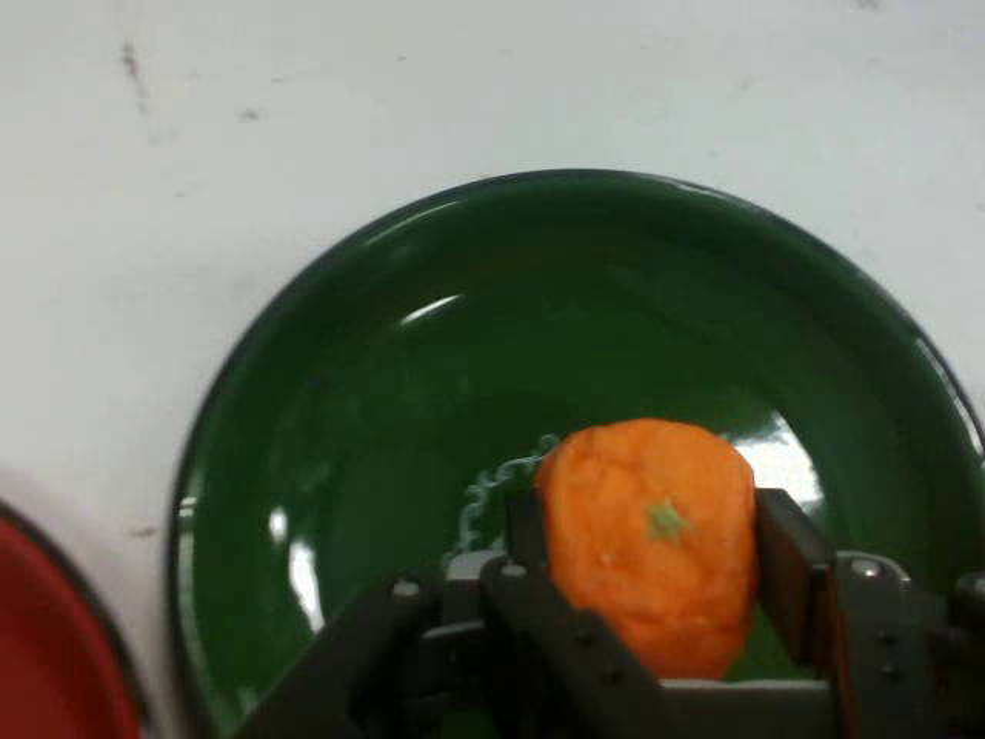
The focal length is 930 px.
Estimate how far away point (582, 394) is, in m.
0.292
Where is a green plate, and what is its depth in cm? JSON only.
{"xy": [508, 314], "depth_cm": 30.2}
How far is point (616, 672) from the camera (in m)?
0.105
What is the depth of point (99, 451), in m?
0.301
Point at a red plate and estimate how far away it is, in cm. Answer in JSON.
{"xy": [66, 676], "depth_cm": 25.6}
